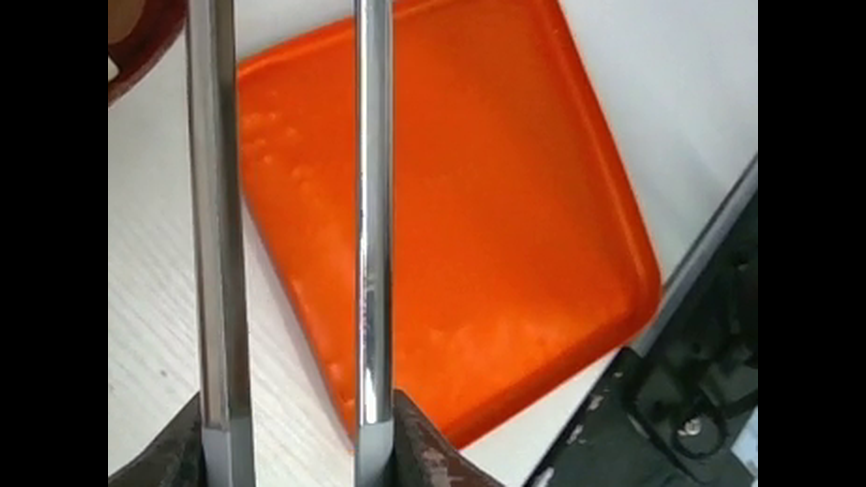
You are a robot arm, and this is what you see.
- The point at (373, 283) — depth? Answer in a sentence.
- It's roughly 11.0 cm from the lens.
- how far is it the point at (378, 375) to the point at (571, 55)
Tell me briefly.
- About 33.1 cm apart.
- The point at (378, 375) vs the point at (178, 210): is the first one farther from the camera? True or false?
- false
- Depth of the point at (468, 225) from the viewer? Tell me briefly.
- Approximately 37.5 cm.
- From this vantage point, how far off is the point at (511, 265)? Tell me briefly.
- 38.6 cm or so.
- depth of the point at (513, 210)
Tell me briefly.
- 39.0 cm or so.
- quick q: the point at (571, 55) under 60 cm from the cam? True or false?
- true
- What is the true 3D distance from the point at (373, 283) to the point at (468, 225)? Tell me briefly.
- Somewhere around 26.6 cm.
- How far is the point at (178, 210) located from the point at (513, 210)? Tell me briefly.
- Approximately 15.8 cm.
